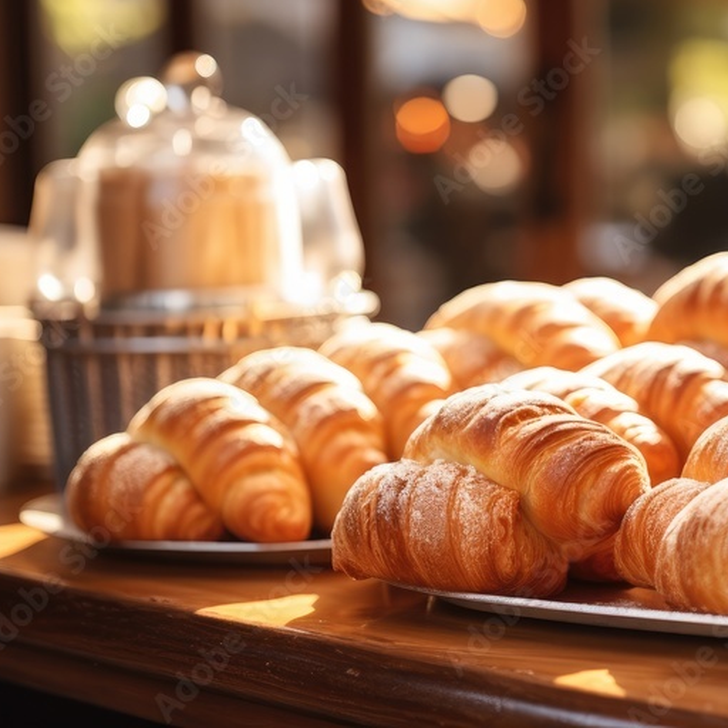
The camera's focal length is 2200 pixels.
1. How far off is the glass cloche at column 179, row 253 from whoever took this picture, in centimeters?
124 centimeters from the camera.
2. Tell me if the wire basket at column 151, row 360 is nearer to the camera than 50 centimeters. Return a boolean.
false
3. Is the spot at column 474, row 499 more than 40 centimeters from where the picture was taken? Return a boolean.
true
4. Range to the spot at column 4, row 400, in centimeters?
136 centimeters or so.
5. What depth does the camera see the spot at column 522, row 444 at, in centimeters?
The camera is 93 centimeters from the spot at column 522, row 444.
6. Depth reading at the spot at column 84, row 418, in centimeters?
Its depth is about 123 centimeters.
